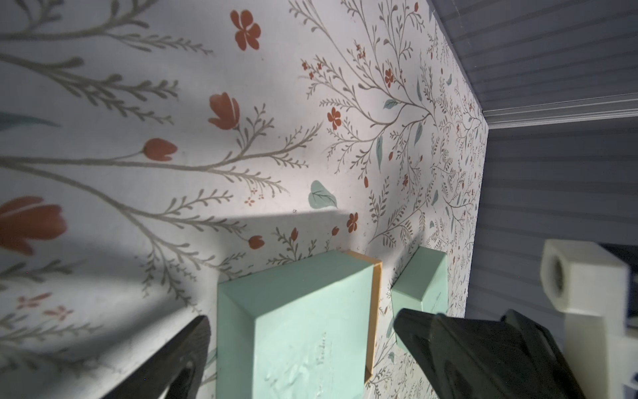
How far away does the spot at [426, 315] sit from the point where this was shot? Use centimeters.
That's 15.9 centimeters.
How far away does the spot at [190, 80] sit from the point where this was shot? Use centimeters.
That's 9.3 centimeters.
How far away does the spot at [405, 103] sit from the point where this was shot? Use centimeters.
That's 23.9 centimeters.
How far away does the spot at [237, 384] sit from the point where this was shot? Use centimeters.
That's 9.7 centimeters.
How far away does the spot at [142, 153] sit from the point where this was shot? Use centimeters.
That's 8.4 centimeters.
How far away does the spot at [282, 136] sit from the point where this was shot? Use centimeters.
That's 12.9 centimeters.
